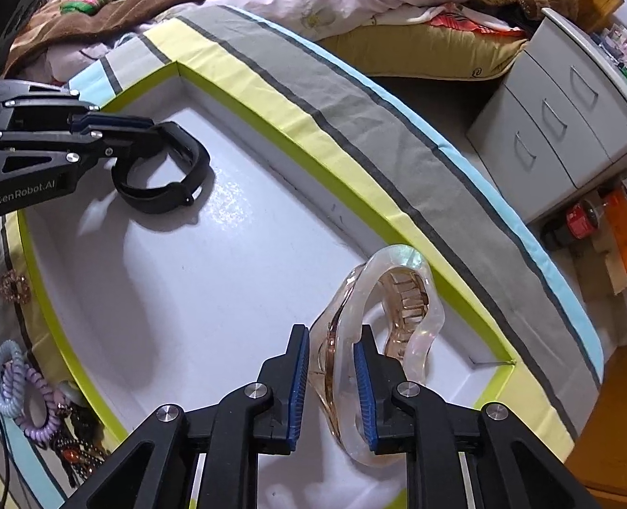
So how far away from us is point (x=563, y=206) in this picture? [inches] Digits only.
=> 24.2
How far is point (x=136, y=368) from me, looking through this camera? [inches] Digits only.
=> 4.8
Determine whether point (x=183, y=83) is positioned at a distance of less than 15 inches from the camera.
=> yes
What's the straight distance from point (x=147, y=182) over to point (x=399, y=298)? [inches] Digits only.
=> 6.2
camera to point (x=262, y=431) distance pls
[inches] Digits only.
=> 2.5
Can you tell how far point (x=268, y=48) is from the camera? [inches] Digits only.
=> 8.2
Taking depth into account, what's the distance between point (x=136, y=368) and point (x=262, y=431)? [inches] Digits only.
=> 3.9
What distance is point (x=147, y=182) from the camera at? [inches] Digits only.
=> 6.1
